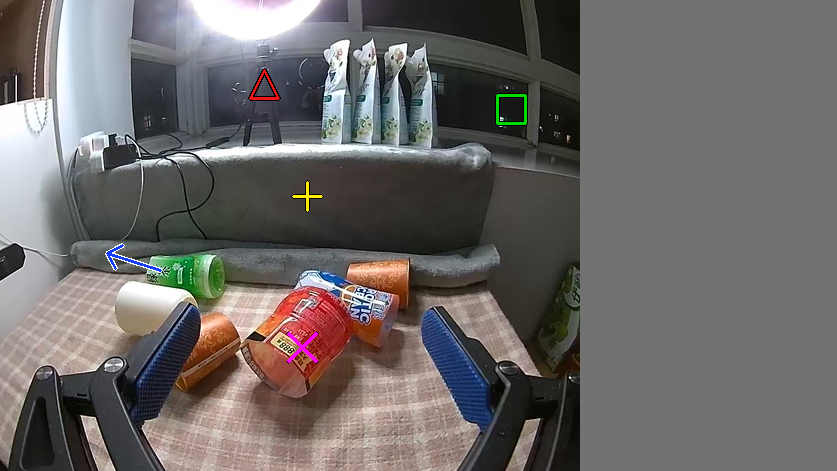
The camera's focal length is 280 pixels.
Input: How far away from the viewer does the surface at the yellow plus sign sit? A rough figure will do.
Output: 42 cm
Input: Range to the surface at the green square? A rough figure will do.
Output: 90 cm
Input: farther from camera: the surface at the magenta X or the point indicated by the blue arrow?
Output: the point indicated by the blue arrow
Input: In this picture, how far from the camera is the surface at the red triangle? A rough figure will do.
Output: 45 cm
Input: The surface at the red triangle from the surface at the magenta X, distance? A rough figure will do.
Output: 43 cm
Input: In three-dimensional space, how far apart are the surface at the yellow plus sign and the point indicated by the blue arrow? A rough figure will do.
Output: 41 cm
